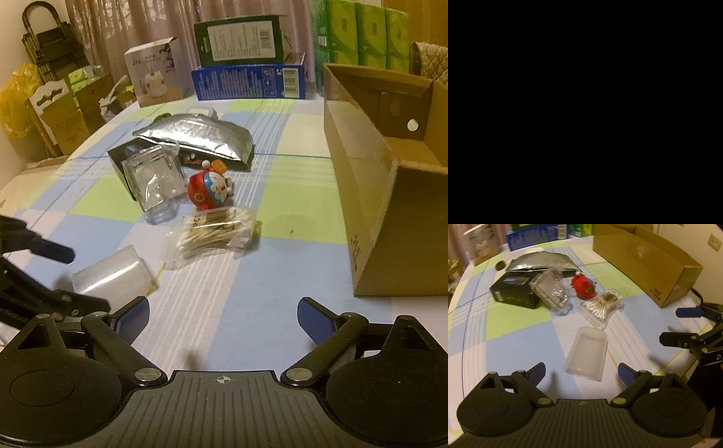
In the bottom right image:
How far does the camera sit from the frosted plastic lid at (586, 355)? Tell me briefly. Depth: 19.5cm.
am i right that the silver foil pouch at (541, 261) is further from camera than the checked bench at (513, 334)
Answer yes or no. Yes.
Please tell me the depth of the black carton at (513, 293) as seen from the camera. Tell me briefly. The depth is 21.3cm.
